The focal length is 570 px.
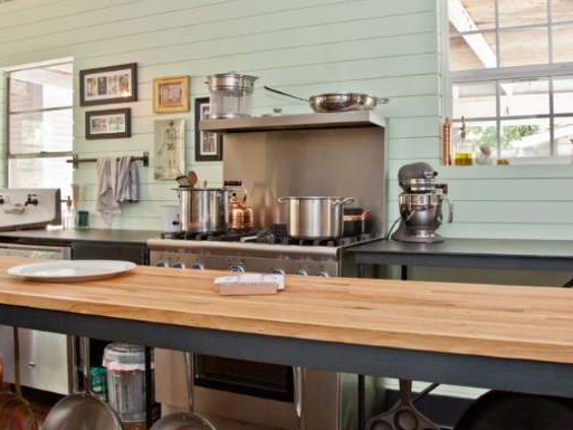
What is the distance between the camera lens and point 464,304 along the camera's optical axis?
1279 millimetres

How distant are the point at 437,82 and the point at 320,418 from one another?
191cm

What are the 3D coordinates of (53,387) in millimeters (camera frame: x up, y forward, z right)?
(-1053, 3596, -1430)

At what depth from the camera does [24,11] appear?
4786 mm

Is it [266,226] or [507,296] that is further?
[266,226]

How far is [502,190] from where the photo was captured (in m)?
3.07

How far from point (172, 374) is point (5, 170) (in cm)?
299

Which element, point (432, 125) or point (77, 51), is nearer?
point (432, 125)

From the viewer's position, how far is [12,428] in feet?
6.19

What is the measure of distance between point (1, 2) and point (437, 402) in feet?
15.3

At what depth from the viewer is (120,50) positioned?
4295 mm

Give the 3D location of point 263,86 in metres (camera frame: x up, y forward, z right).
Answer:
(0.83, 3.69, -0.15)

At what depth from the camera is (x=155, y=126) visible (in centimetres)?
413

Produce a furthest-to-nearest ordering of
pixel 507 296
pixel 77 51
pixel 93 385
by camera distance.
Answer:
1. pixel 77 51
2. pixel 93 385
3. pixel 507 296

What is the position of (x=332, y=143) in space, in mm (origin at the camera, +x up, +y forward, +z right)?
(439, 3501, 281)

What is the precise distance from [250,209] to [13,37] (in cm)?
287

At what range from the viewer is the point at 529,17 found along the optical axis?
10.4 ft

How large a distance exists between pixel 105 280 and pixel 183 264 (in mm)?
1429

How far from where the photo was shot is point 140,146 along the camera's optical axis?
423cm

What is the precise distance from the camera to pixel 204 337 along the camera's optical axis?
1.27m

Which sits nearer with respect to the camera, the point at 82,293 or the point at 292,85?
the point at 82,293

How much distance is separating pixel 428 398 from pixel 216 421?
1185 millimetres

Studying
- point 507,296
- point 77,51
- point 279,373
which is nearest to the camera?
point 507,296
